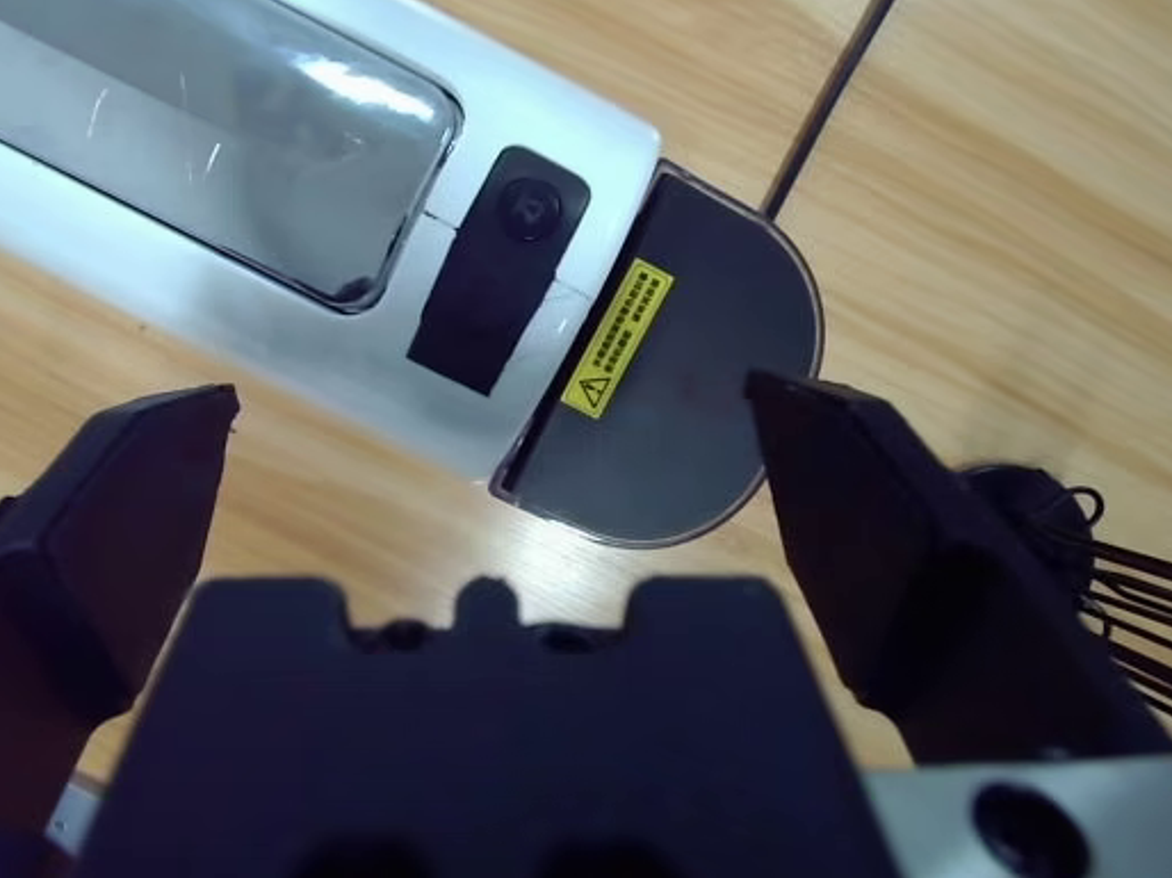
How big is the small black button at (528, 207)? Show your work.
Actual size ≈ 1.2 cm
Opposite edges: (528, 179), (528, 240)
Size in pixels = 240 − 179 = 61 px
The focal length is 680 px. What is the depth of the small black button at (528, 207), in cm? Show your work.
Depth = focal length × actual size / size in pixels = 680 × 1.2 / 61 = 13.4 cm
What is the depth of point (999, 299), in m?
0.356
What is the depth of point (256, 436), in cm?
35.9
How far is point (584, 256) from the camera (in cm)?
13.5
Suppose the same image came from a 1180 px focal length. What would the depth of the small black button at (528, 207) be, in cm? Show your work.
Depth = focal length × actual size / size in pixels = 1180 × 1.2 / 61 = 23.2 cm
